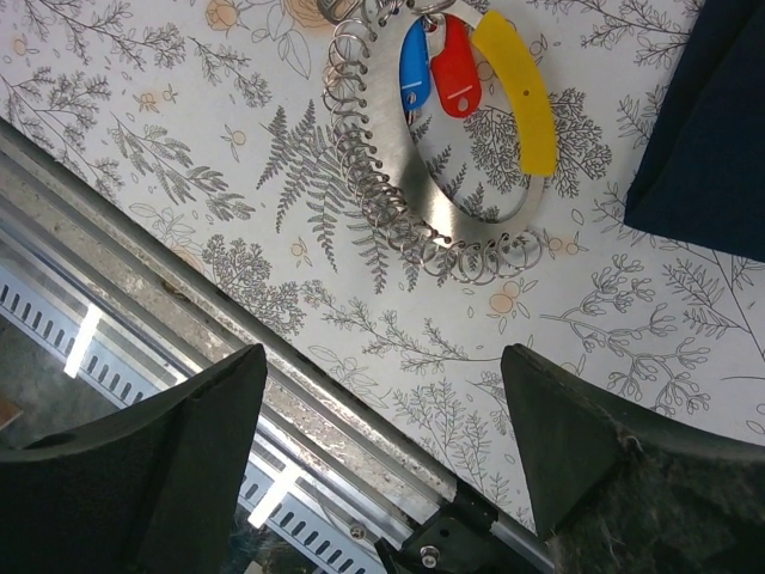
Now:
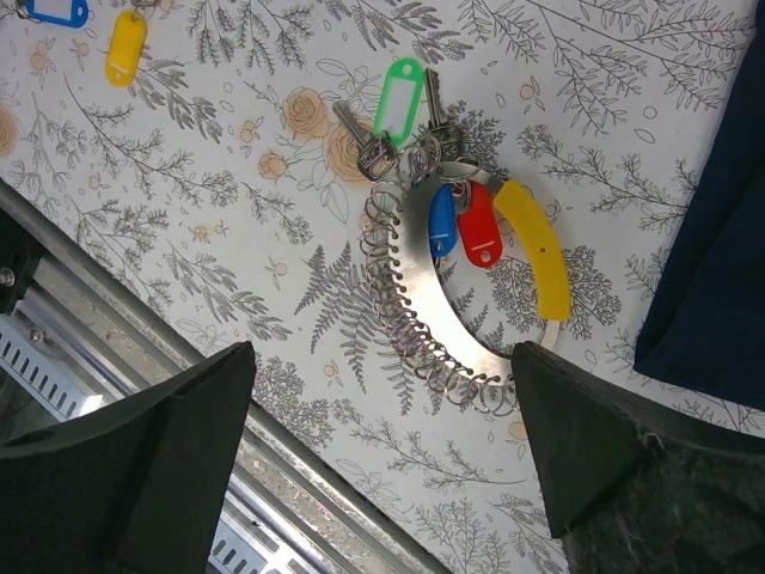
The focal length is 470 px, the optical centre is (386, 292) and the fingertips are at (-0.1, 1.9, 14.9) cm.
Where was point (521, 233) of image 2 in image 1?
[503, 75]
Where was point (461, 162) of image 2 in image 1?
out of view
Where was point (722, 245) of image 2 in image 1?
[729, 66]
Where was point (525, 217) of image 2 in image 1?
[507, 55]
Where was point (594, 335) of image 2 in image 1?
[582, 191]
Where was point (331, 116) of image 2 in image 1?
out of view
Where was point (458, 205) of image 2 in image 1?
[432, 45]
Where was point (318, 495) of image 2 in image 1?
[291, 385]
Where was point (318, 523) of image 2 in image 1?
[293, 414]
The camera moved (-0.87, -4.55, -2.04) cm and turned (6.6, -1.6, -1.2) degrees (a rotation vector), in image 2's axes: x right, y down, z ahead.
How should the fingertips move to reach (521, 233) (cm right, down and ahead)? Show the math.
Same point in image 1: (503, 75)
Lens distortion: small
Without the rotation = (503, 75) rotated by (-6.6, 1.6, 1.2) degrees = (515, 139)
Disparity in y = 139 - 233 = -94 px
Pixels from centre = 139 - 292 = -153 px
Depth = (focal length * move down - pixels from centre * move ahead) / disparity = (470 * (-4.55) - (-153) * (-2.04)) / (-94) = (-2138.5 - 312.12) / (-94) = -2450.62 / (-94) = 26.1 cm
Right of the camera = (x - centre x) * depth / focal length = (521 - 386) * 26.1 / 470 = 7.5 cm
Down from the camera = (y - centre y) * depth / focal length = (233 - 292) * 26.1 / 470 = -3.3 cm
From the fingertips = (right, down, depth) - fingertips = (7.5, -3.3, 26.1) - (-0.1, 1.9, 14.9) = (7.6, -5.2, 11.2) cm
Between the fingers? no
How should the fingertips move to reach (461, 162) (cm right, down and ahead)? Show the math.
Same point in image 1: out of view, so can't triangulate
Depth by eye ≈ 25.6 cm
Right of the camera = (x - centre x) * depth / focal length = (461 - 386) * 25.6 / 470 = 4.1 cm
Down from the camera = (y - centre y) * depth / focal length = (162 - 292) * 25.6 / 470 = -7.1 cm
From the fingertips = (right, down, depth) - fingertips = (4.1, -7.1, 25.6) - (-0.1, 1.9, 14.9) = (4.2, -9.0, 10.7) cm
Between the fingers? no
